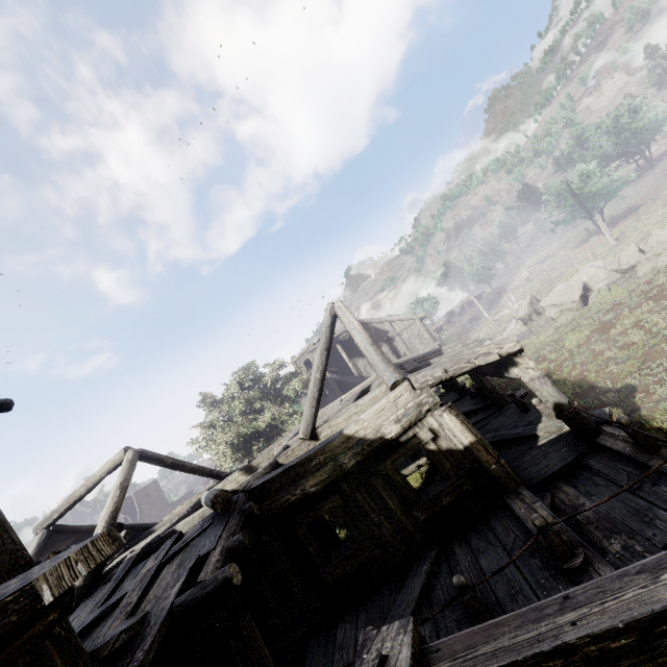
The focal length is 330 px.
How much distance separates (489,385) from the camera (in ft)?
37.4

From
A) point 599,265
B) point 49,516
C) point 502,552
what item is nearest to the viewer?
point 502,552

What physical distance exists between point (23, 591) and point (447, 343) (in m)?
57.1

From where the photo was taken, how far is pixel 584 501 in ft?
19.1

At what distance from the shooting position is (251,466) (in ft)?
45.8

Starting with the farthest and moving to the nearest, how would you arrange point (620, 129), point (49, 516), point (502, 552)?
point (620, 129)
point (49, 516)
point (502, 552)

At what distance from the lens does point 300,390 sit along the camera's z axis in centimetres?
2711

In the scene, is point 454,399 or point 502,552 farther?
point 454,399

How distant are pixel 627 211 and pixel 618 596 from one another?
66871 millimetres

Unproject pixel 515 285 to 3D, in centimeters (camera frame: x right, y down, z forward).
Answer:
(3299, -879, 6050)

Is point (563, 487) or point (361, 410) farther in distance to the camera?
point (361, 410)

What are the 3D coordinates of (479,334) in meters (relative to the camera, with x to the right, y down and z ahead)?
(19.33, 0.07, 44.03)

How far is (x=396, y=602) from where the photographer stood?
6059 mm

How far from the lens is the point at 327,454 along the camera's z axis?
7.35 meters

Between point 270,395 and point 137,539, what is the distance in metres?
12.7

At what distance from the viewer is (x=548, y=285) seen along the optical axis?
40.8m

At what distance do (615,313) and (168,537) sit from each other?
19.4 metres

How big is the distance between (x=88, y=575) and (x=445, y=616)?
28.1 ft

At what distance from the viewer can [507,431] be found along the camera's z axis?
30.5 feet

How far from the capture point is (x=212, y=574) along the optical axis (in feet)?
17.4

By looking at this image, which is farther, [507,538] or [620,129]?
[620,129]

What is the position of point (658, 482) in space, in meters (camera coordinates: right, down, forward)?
(5.07, 2.32, 5.21)

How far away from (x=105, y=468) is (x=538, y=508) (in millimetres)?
13651
